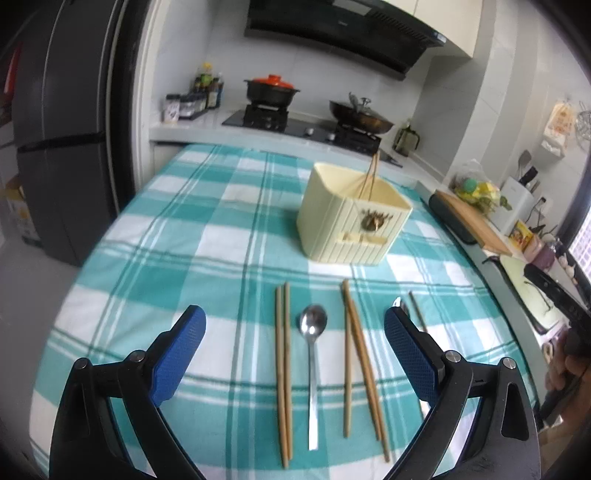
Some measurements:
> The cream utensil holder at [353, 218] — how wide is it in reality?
0.173 m.
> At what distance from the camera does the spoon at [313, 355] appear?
0.245 m.
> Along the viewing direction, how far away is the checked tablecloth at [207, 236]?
0.353 m.
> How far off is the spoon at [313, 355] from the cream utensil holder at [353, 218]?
0.193 m.
